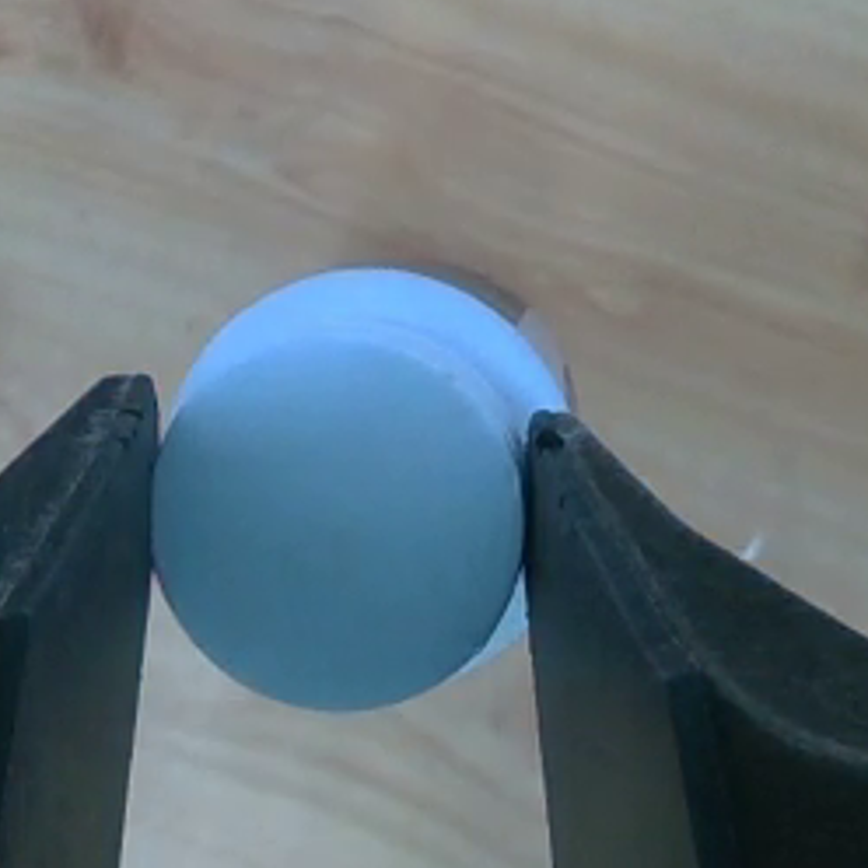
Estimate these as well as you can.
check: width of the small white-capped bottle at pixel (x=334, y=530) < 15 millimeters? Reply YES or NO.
NO
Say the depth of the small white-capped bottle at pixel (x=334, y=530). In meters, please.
0.134
